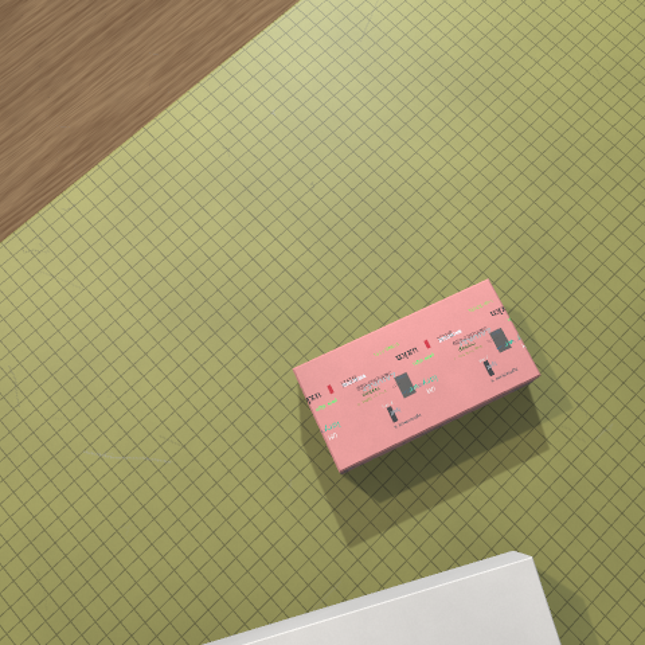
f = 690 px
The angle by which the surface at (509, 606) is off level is 0 degrees.
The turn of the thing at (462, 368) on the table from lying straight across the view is 24 degrees.
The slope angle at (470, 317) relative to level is 0 degrees.
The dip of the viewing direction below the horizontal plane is 75 degrees.
